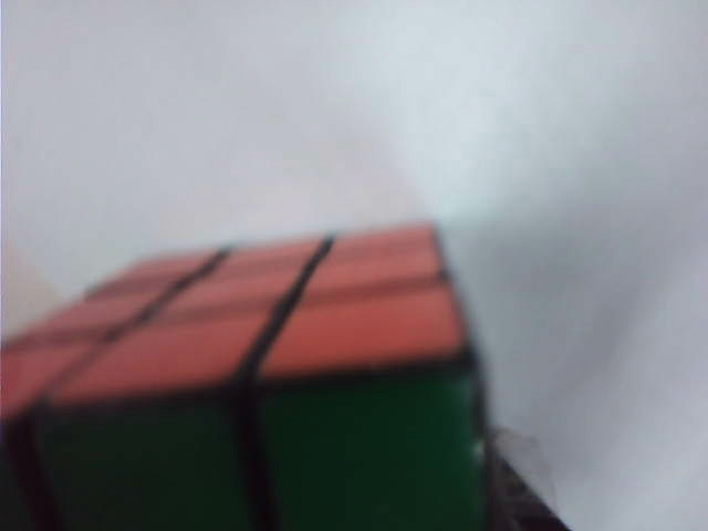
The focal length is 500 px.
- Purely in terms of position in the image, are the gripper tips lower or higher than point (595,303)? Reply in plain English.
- The gripper tips are lower in the image.
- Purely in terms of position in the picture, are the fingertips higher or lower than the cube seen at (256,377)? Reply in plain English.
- In the picture, the fingertips appear lower than the cube seen at (256,377).
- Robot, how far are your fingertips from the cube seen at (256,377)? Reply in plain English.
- Close to 2.1 inches.
